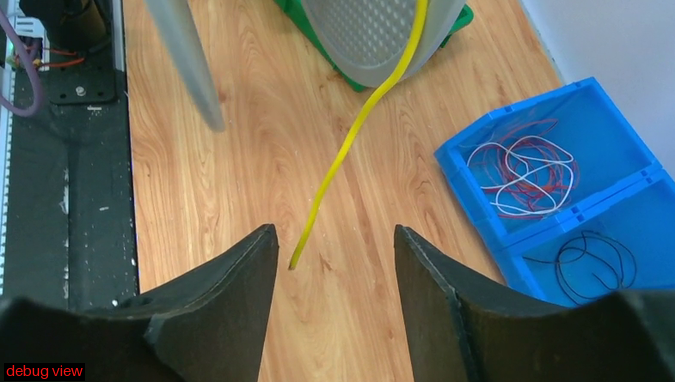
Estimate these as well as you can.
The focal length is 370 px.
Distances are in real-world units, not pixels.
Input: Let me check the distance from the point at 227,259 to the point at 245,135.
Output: 15.9 inches
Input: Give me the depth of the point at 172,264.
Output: 16.1 inches
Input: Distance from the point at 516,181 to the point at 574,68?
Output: 11.7 inches
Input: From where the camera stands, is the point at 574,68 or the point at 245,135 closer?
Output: The point at 245,135
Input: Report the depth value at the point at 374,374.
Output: 16.2 inches
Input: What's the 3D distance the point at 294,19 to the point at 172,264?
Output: 15.7 inches
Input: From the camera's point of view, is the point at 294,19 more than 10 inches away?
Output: Yes
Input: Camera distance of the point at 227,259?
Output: 4.1 inches
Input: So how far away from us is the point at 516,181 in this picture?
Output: 21.2 inches
